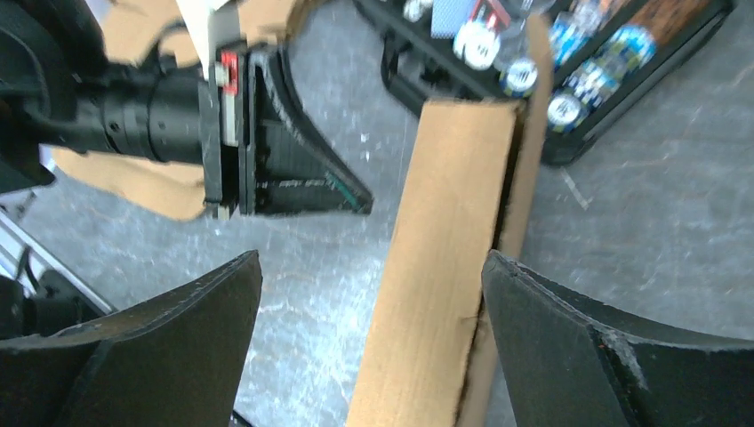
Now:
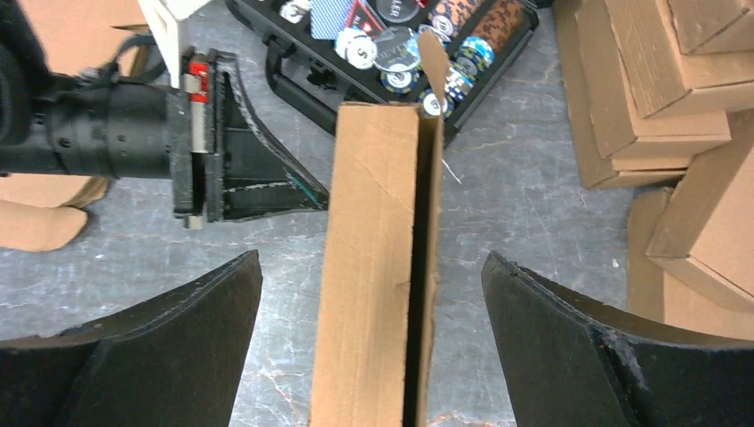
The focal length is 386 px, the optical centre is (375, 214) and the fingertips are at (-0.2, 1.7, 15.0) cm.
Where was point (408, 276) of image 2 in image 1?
[475, 310]
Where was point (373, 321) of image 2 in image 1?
[426, 356]
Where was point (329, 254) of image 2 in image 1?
[388, 270]
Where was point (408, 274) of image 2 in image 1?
[475, 308]
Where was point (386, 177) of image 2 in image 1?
[466, 188]
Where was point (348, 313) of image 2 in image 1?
[399, 340]
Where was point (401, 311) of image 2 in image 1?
[460, 352]
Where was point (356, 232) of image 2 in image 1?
[422, 249]
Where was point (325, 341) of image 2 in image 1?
[370, 366]
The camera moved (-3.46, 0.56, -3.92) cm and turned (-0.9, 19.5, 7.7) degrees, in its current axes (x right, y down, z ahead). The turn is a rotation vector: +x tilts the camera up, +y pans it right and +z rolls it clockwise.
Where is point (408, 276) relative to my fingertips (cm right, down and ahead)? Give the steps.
Same point in image 1: (475, 310)
Lens distortion: small
With the camera's turn undone = (475, 310) rotated by (0.9, -19.5, -7.7) degrees = (353, 295)
Shift in x = 353 − 408 = -55 px
Pixels from centre = 353 − 375 = -22 px
Depth = (focal length × move right − pixels from centre × move ahead) / shift = (386 × (-3.46) − (-22) × (-3.92)) / (-55) = (-1335.56 − 86.24) / (-55) = -1421.8 / (-55) = 25.9 cm
Right of the camera = (x − centre x) × depth / focal length = (408 − 375) × 25.9 / 386 = 2.2 cm
Down from the camera = (y − centre y) × depth / focal length = (276 − 214) × 25.9 / 386 = 4.2 cm
From the fingertips = (right, down, depth) − fingertips = (2.2, 4.2, 25.9) − (-0.2, 1.7, 15.0) = (2.4, 2.5, 10.9) cm
Is that point where the fingertips would close? no
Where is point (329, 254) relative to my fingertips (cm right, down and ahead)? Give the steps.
Same point in image 1: (388, 270)
Lens distortion: small
With the camera's turn undone = (388, 270) rotated by (0.9, -19.5, -7.7) degrees = (261, 273)
Shift in x = 261 − 329 = -68 px
Pixels from centre = 261 − 375 = -114 px
Depth = (focal length × move right − pixels from centre × move ahead) / shift = (386 × (-3.46) − (-114) × (-3.92)) / (-68) = (-1335.56 − 446.88) / (-68) = -1782.44 / (-68) = 26.2 cm
Right of the camera = (x − centre x) × depth / focal length = (329 − 375) × 26.2 / 386 = -3.1 cm
Down from the camera = (y − centre y) × depth / focal length = (254 − 214) × 26.2 / 386 = 2.7 cm
From the fingertips = (right, down, depth) − fingertips = (-3.1, 2.7, 26.2) − (-0.2, 1.7, 15.0) = (-2.9, 1.0, 11.2) cm
Is that point where the fingertips would close? no
